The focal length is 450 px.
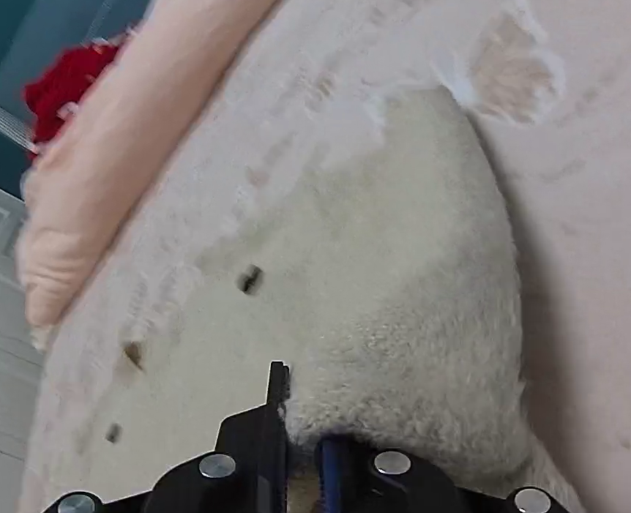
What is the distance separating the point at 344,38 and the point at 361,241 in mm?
258

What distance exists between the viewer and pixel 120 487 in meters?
0.31

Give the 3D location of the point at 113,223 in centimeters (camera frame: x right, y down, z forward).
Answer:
(-37.0, -6.2, 77.7)

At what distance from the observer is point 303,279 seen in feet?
0.80

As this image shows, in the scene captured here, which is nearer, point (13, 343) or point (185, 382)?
point (185, 382)

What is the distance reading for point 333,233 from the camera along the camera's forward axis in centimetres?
24.0

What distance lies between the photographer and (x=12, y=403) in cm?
125.5

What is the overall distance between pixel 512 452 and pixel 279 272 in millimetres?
180

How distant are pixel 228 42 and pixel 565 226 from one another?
26.36 inches

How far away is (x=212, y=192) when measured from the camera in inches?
18.33

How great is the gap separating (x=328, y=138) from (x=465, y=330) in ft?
0.73

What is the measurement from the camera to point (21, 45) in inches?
52.01

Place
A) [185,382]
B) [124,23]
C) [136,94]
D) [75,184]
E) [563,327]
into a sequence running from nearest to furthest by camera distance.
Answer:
[563,327]
[185,382]
[136,94]
[75,184]
[124,23]

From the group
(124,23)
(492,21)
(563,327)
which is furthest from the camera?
(124,23)

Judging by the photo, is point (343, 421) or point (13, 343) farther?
point (13, 343)

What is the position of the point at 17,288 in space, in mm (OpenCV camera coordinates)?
(-1227, 128, 1581)

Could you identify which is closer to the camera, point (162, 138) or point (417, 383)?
point (417, 383)

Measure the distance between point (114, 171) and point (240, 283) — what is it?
1.795 ft

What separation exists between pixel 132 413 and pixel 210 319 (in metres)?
0.14

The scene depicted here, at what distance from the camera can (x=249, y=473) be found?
8.0 cm

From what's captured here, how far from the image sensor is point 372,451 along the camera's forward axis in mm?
90

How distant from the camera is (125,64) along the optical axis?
73.4cm

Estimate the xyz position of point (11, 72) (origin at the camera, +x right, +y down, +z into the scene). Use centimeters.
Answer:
(-117.2, -72.8, 137.0)
